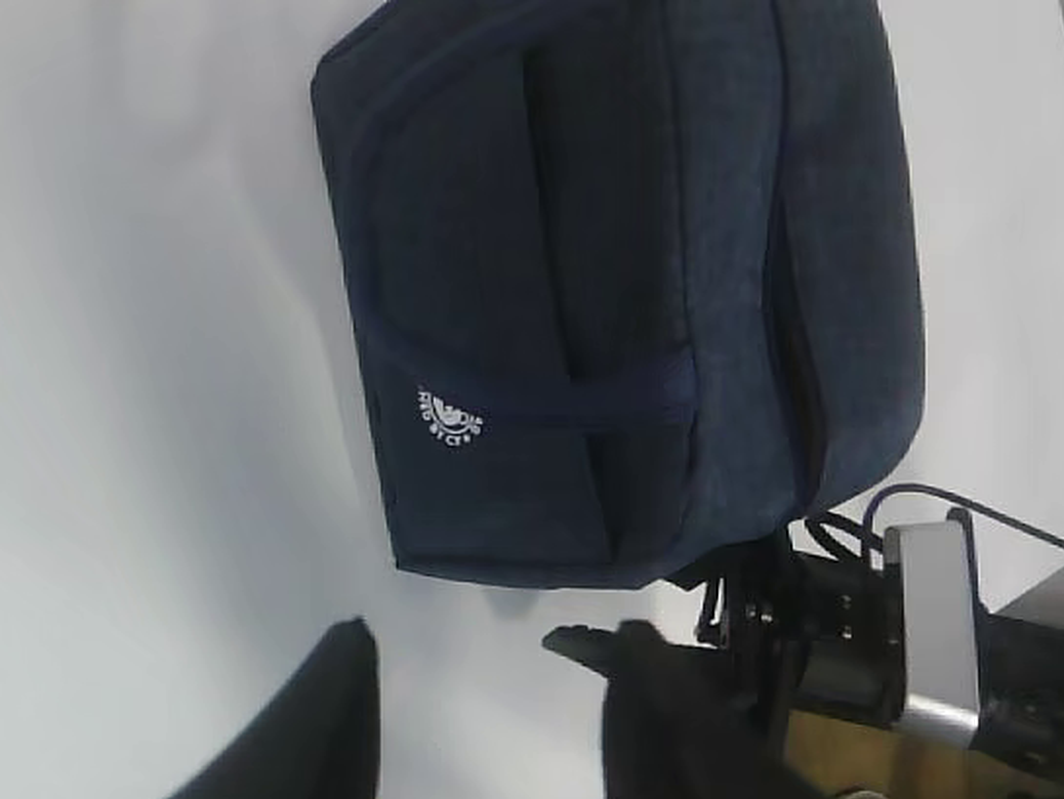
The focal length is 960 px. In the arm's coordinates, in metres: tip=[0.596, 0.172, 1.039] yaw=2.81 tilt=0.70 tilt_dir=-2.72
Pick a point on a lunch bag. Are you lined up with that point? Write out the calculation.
Lunch bag: at (631, 274)
Where the gripper would land, going straight down: (86, 585)
Offset right in the picture ≈ 0.121 m
Offset up in the picture ≈ 0.100 m
Picture right, in the arm's axes = (cos(yaw), sin(yaw)) = (cos(2.81), sin(2.81)) = (-0.946, 0.326)
Picture up, in the arm's axes = (-sin(yaw), cos(yaw)) = (-0.326, -0.946)
Move = offset right × picture right + offset up × picture up = 0.121 × (-0.946, 0.326) + 0.100 × (-0.326, -0.946) = (-0.147, -0.055) m
Target = tip + move = (0.596, 0.172) + (-0.147, -0.055) = (0.449, 0.117) m
Distance to move = √((-0.147)² + (-0.055)²) = 0.157 m
Lined up (within 0.02 m)? 0.157 ≥ 0.02, so no
